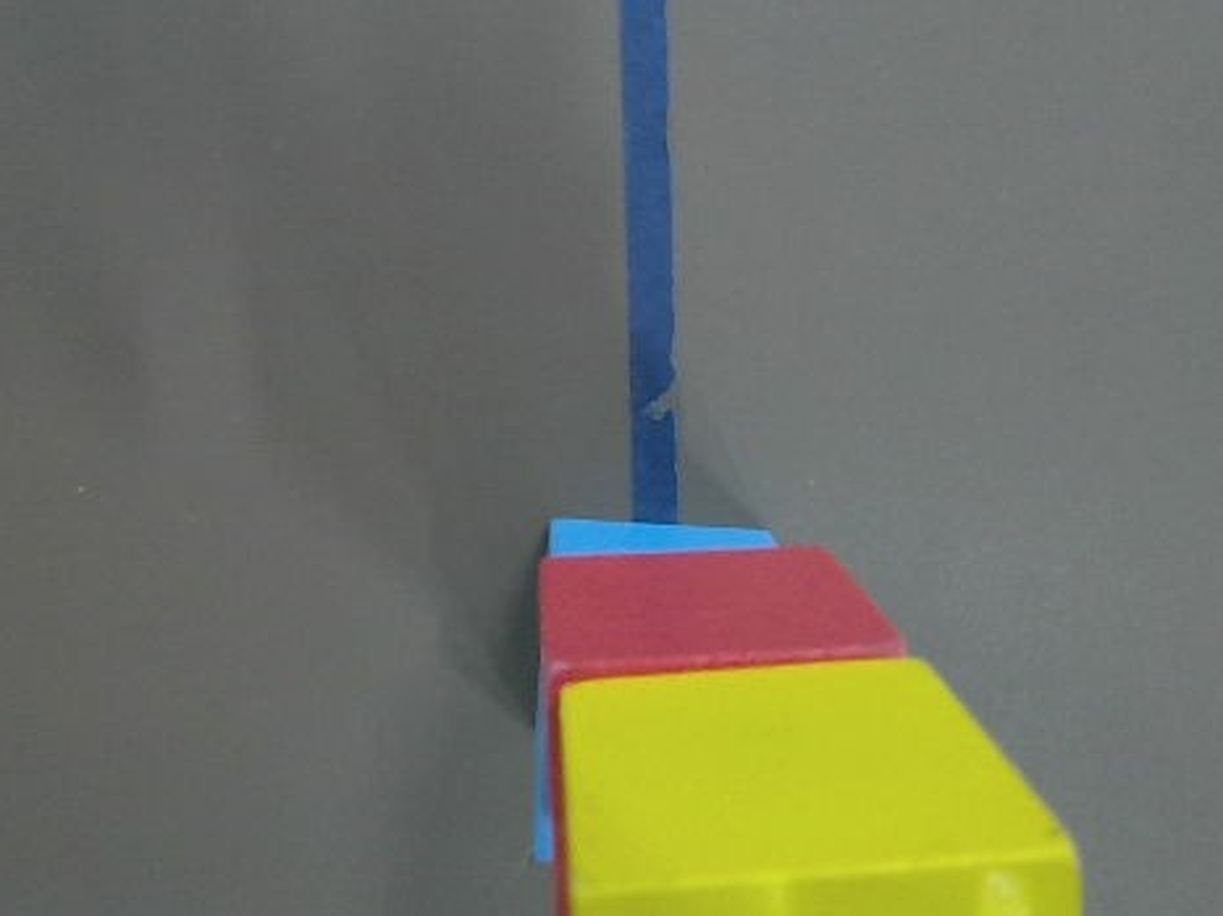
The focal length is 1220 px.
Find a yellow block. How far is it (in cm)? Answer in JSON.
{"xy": [833, 791], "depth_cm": 13.7}
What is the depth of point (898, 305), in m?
0.260
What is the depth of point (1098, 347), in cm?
26.2
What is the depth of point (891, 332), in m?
0.260
